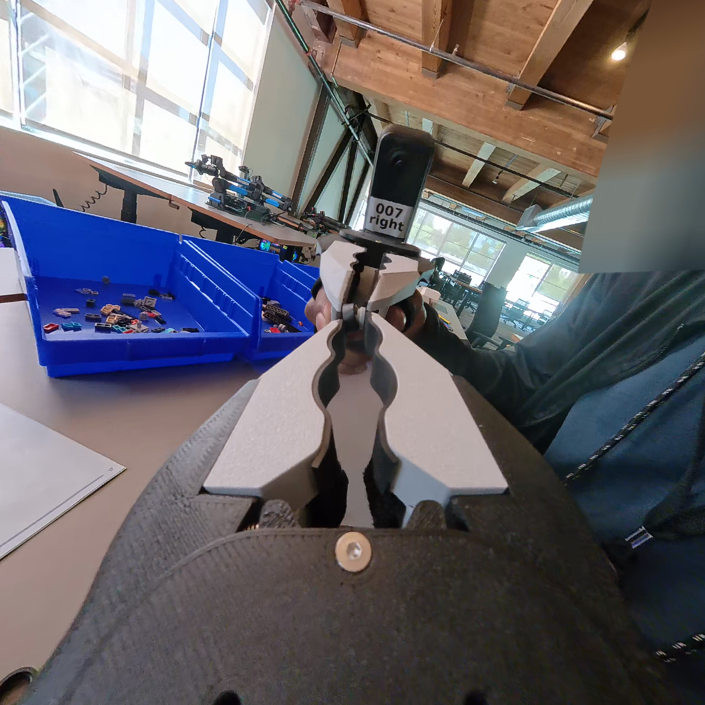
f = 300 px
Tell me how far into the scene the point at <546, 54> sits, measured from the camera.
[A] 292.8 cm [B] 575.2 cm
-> A
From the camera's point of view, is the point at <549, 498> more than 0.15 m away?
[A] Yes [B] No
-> B
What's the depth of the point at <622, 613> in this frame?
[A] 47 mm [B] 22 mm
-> A
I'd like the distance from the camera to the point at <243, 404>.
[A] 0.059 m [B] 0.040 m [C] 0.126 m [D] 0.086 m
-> D
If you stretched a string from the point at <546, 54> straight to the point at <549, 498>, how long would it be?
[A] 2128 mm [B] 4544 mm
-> B
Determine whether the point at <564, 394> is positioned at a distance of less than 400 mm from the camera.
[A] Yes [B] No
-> A
